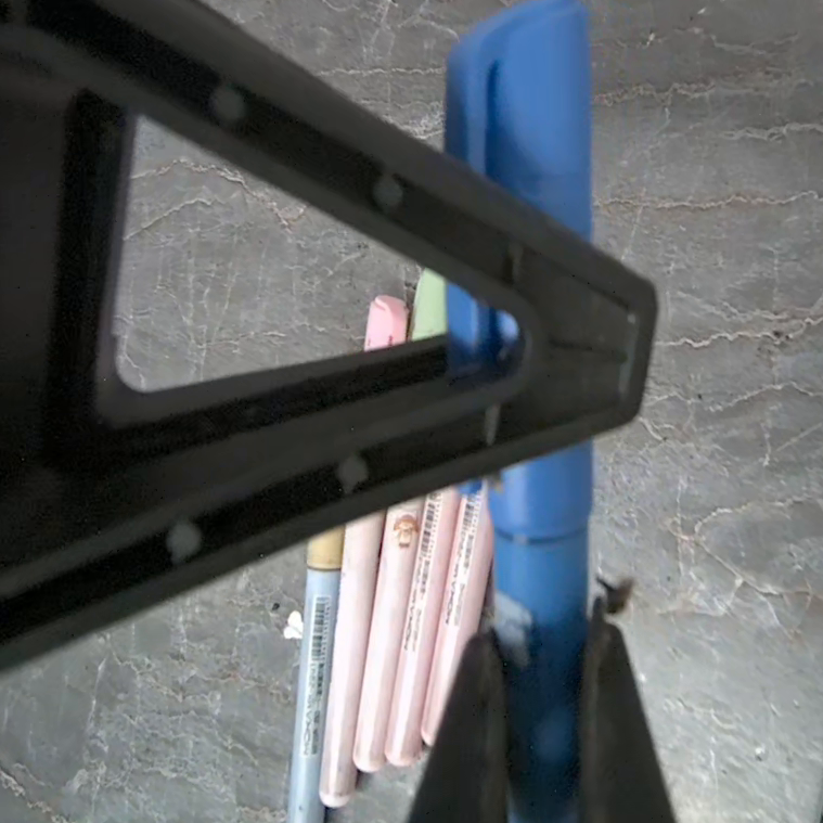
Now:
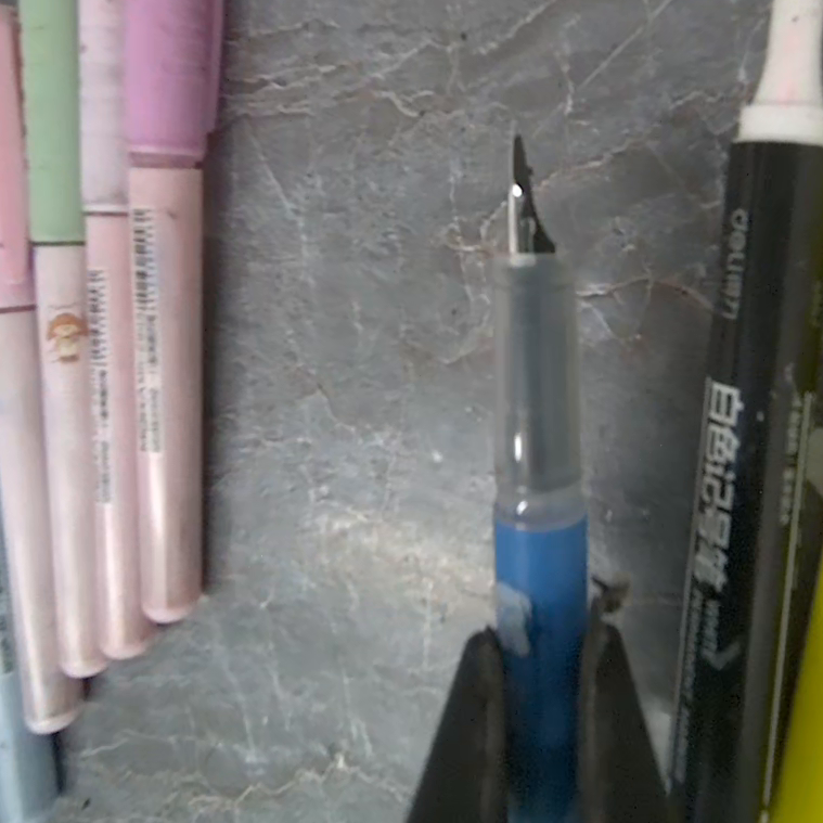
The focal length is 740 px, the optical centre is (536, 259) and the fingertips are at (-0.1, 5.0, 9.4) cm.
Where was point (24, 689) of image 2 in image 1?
[324, 769]
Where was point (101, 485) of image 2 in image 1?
[410, 638]
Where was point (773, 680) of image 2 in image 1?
out of view
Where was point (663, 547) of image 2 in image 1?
[801, 787]
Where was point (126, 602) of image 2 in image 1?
[409, 725]
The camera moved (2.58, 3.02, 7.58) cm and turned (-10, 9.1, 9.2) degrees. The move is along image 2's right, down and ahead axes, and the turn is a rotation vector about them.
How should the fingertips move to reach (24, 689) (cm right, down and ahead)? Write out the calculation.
Match in image 1: (324, 769)
Lens distortion: small
Corrected for the turn = (324, 769) rotated by (10, -9.1, -9.2) degrees = (291, 650)
Shift in x = 291 - 24 = 267 px
Pixels from centre = 291 - 536 = -245 px
Depth = (focal length × move right - pixels from centre × move ahead) / shift = (740 × 2.58 - (-245) × 7.58) / 267 = (1909.2 - (-1857.1)) / 267 = 3766.3 / 267 = 14.1 cm
Right of the camera ≈ -9.8 cm
Down from the camera ≈ 7.7 cm
Offset = (right, down, depth) - fingertips = (-9.8, 7.7, 14.1) - (-0.1, 5.0, 9.4) = (-9.7, 2.7, 4.7) cm
Is that point where the fingertips would close? no
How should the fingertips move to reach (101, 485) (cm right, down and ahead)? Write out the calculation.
Match in image 1: (410, 638)
Lens distortion: small
Corrected for the turn = (410, 638) rotated by (10, -9.1, -9.2) degrees = (350, 520)
Shift in x = 350 - 101 = 249 px
Pixels from centre = 350 - 536 = -186 px
Depth = (focal length × move right - pixels from centre × move ahead) / shift = (740 × 2.58 - (-186) × 7.58) / 249 = (1909.2 - (-1409.88)) / 249 = 3319.08 / 249 = 13.3 cm
Right of the camera ≈ -7.9 cm
Down from the camera ≈ 3.8 cm
Offset = (right, down, depth) - fingertips = (-7.9, 3.8, 13.3) - (-0.1, 5.0, 9.4) = (-7.8, -1.2, 3.9) cm
Is that point where the fingertips would close? no
